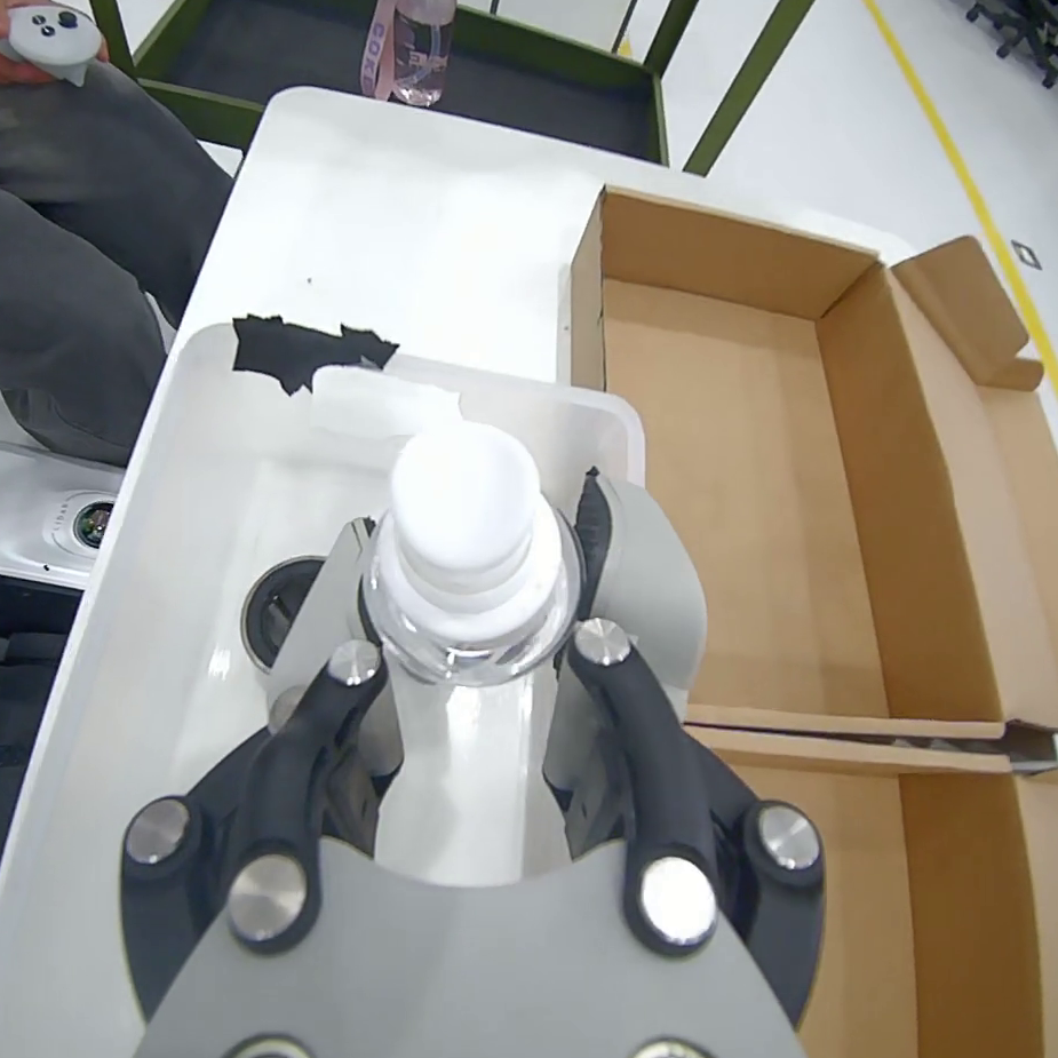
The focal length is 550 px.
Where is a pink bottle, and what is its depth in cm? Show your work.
Position in the image: (411, 23)
Edges: (374, 12), (452, 25)
Apparent span = √((452 − 374)² + (25 − 12)²) = 79 px
True span ≈ 9.6 cm
Distance = focal length × true span ÷ apparent span = 550 × 9.6 ÷ 79 = 66.8 cm
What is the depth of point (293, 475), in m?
0.31
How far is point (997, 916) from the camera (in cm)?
23.8
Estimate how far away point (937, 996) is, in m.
0.25
